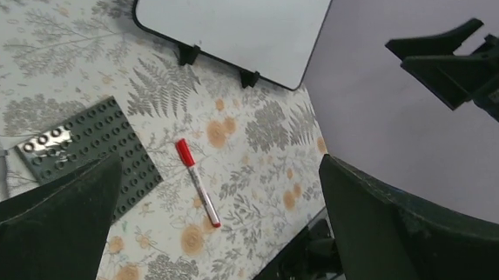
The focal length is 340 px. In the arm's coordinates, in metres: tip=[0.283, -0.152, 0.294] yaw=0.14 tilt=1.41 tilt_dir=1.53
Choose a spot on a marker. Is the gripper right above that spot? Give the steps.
Marker: pixel (183, 150)
Where the gripper would land: (9, 225)
Gap right in the picture ≈ 0.194 m
Gap up in the picture ≈ 0.126 m
Picture right, in the arm's axes = (cos(yaw), sin(yaw)) = (cos(0.14), sin(0.14)) = (0.990, 0.140)
Picture up, in the arm's axes = (-sin(yaw), cos(yaw)) = (-0.140, 0.990)
Move = gap right × picture right + gap up × picture up = 0.194 × (0.990, 0.140) + 0.126 × (-0.140, 0.990) = (0.174, 0.152) m
Goal = tip + move = (0.283, -0.152) + (0.174, 0.152) = (0.457, 0.000) m
Distance to move = √(0.174² + 0.152²) = 0.231 m
Lined up (within 0.02 m)? 0.231 ≥ 0.02, so no
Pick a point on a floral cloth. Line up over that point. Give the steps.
Floral cloth: pixel (55, 43)
Where the gripper would land: (9, 225)
Gap right in the picture ≈ -0.006 m (as if seen from straight overhead; perspective puts the point's pixel right of the landing spot)
Gap up in the picture ≈ 0.204 m
Picture right, in the arm's axes = (cos(yaw), sin(yaw)) = (cos(0.14), sin(0.14)) = (0.990, 0.140)
Picture up, in the arm's axes = (-sin(yaw), cos(yaw)) = (-0.140, 0.990)
Move = gap right × picture right + gap up × picture up = -0.006 × (0.990, 0.140) + 0.204 × (-0.140, 0.990) = (-0.035, 0.201) m
Goal = tip + move = (0.283, -0.152) + (-0.035, 0.201) = (0.248, 0.049) m
Distance to move = √((-0.035)² + 0.201²) = 0.204 m
Lined up before the move (within 0.02 m)? 0.204 ≥ 0.02, so no
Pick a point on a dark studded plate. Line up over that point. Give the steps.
Dark studded plate: pixel (97, 132)
Where the gripper would land: (9, 225)
Gap right in the picture ≈ 0.063 m
Gap up in the picture ≈ 0.112 m
Picture right, in the arm's axes = (cos(yaw), sin(yaw)) = (cos(0.14), sin(0.14)) = (0.990, 0.140)
Picture up, in the arm's axes = (-sin(yaw), cos(yaw)) = (-0.140, 0.990)
Move = gap right × picture right + gap up × picture up = 0.063 × (0.990, 0.140) + 0.112 × (-0.140, 0.990) = (0.047, 0.120) m
Goal = tip + move = (0.283, -0.152) + (0.047, 0.120) = (0.330, -0.032) m
Distance to move = √(0.047² + 0.120²) = 0.129 m
Lined up before the move (within 0.02 m)? 0.129 ≥ 0.02, so no
